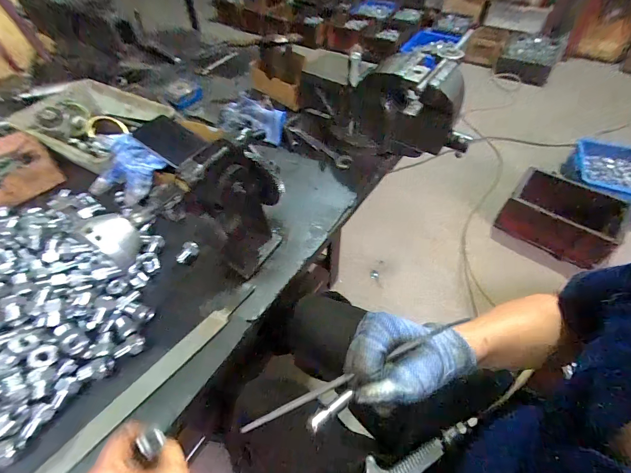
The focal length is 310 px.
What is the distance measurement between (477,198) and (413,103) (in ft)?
3.40

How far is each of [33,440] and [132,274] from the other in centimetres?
18.6

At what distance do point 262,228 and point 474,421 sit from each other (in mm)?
368

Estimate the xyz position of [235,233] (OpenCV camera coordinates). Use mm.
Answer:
(-114, -5, 440)

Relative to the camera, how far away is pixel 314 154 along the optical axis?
0.59m

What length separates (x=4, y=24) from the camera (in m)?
1.18

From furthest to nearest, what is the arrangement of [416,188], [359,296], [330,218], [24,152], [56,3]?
[416,188] > [359,296] > [56,3] > [24,152] > [330,218]

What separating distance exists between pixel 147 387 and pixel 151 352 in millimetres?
44

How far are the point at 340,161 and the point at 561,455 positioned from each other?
500mm

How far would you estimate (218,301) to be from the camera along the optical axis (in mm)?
401

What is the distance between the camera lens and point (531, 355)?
0.33m

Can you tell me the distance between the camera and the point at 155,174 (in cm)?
49.4

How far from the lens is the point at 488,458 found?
344mm

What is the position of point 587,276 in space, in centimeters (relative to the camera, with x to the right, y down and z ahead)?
(28.4, 4.2, 32.3)

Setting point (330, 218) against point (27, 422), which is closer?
point (27, 422)

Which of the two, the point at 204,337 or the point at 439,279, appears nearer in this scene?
the point at 204,337

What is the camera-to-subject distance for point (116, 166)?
475 millimetres

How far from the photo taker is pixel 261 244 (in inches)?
17.73

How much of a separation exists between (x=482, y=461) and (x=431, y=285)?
32.94 inches

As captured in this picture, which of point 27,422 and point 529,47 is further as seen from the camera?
point 529,47

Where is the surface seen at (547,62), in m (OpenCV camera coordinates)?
(1.610, -1.209, 2.139)

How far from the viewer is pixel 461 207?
137.4 centimetres

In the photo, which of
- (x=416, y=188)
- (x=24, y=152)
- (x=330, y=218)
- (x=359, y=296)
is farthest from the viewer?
(x=416, y=188)
